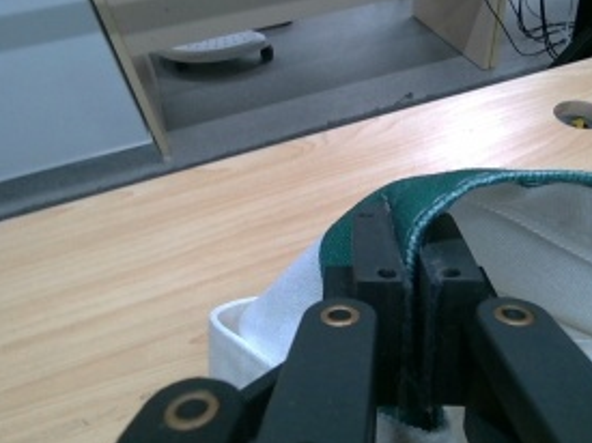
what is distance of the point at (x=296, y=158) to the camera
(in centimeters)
43.3
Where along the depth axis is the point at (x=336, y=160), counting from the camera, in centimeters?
42.1
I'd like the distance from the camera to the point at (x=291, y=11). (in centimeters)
134.1
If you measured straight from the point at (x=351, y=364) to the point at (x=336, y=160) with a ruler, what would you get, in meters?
0.369
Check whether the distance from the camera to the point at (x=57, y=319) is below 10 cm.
Nope.
